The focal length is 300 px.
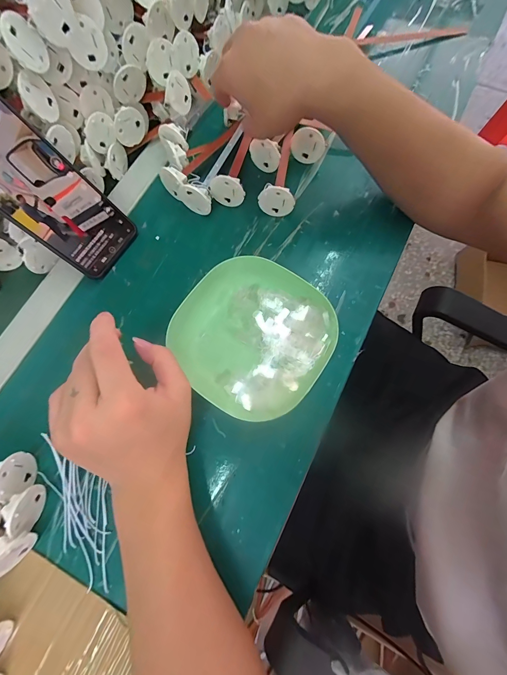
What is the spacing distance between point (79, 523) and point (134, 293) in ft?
0.72

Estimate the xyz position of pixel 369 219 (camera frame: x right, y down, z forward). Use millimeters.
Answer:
(132, -134, 338)

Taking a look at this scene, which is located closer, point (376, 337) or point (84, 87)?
point (84, 87)

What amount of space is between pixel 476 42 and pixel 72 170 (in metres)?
0.54

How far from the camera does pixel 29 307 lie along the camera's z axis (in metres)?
0.30

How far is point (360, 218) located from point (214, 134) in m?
0.22

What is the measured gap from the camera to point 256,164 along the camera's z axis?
1.182 feet

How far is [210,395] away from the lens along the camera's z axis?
282mm

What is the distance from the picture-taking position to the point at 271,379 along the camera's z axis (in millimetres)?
282

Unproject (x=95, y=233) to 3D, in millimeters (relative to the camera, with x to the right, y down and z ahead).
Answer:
(-164, -108, 310)

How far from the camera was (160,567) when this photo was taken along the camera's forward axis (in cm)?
20.1

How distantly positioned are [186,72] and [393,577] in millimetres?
642

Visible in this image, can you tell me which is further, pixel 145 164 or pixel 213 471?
pixel 145 164

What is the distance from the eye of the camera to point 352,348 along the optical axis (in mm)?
299

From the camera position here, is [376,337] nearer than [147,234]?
No

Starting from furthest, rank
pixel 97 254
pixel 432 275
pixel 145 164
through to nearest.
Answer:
pixel 432 275 > pixel 145 164 > pixel 97 254

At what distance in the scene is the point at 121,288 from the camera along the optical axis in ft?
1.06

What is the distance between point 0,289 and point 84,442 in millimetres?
277

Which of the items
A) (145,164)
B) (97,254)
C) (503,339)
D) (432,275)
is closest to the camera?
(97,254)

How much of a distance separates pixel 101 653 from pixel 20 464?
0.528ft

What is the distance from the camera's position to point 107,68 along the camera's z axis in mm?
327

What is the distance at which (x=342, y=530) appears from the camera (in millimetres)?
391

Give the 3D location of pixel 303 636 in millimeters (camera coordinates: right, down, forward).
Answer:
(59, 357, 356)
